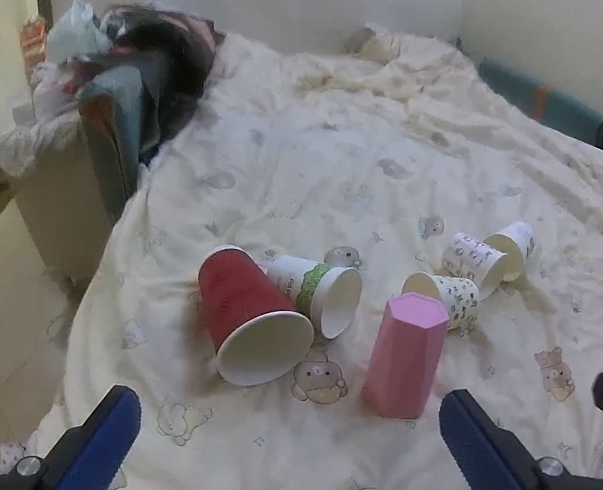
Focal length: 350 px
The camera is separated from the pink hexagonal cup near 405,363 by 25.4 cm.
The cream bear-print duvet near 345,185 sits 58.3 cm from the camera.
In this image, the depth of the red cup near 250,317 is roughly 26.0 cm.
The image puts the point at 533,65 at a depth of 117.0 cm.
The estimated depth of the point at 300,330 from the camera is 28.9 cm.
